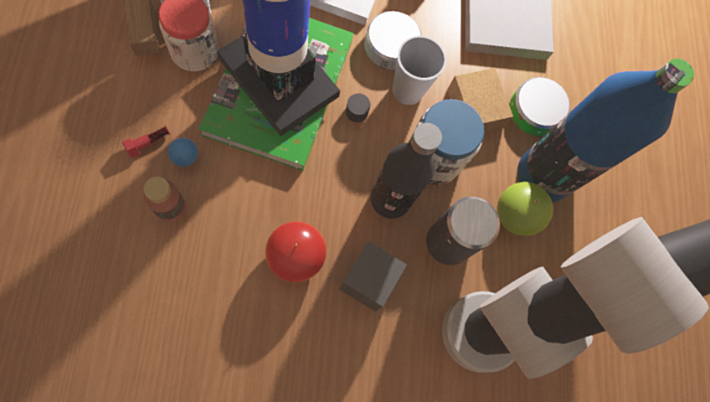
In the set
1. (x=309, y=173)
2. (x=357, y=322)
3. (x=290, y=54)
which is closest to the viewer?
(x=290, y=54)

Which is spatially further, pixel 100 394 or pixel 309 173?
pixel 309 173

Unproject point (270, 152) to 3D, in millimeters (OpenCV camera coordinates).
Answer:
(-117, -68, 798)

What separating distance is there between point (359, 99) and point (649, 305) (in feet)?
1.633

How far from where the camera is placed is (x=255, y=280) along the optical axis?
0.769 metres

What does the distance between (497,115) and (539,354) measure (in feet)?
1.255

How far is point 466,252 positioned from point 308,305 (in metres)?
0.222

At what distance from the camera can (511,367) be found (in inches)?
30.46

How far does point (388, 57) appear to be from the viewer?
2.783 feet

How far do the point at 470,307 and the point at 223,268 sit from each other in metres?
0.333

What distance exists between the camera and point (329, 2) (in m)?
0.879

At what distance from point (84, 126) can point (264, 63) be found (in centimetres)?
28.5

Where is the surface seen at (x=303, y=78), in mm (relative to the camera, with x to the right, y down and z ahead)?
(-70, -168, 783)

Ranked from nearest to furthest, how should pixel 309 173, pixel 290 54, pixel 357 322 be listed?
pixel 290 54 → pixel 357 322 → pixel 309 173

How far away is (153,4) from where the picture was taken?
86.8 centimetres

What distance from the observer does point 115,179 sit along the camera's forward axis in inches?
30.99

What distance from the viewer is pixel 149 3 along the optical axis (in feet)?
2.726

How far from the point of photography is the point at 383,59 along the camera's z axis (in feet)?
2.803

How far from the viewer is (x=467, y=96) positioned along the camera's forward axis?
833 mm

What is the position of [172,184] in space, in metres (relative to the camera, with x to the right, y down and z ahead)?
(-0.232, -0.021, 0.727)

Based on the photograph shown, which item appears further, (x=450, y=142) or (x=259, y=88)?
(x=259, y=88)

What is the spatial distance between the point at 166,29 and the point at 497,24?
1.624ft

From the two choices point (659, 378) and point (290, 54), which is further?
point (659, 378)
